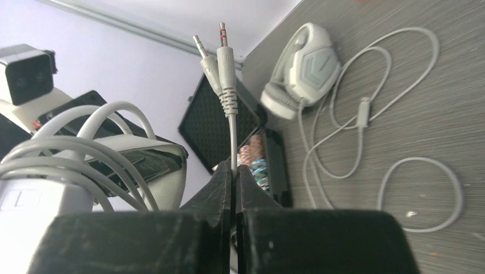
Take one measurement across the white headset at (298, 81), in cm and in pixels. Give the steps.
Actual size ~ 17.7 cm
Opposite edges: (277, 116), (328, 34)
Apparent size = sqrt((328 - 277)**2 + (116 - 34)**2) = 97 px
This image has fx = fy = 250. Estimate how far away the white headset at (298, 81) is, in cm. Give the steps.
Distance = focal length * actual size / apparent size = 250 * 17.7 / 97 = 45.6 cm
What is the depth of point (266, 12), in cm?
73.1
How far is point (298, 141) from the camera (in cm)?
53.8
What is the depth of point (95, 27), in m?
0.809
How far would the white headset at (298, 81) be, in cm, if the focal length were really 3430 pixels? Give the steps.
Distance = focal length * actual size / apparent size = 3430 * 17.7 / 97 = 625.9 cm
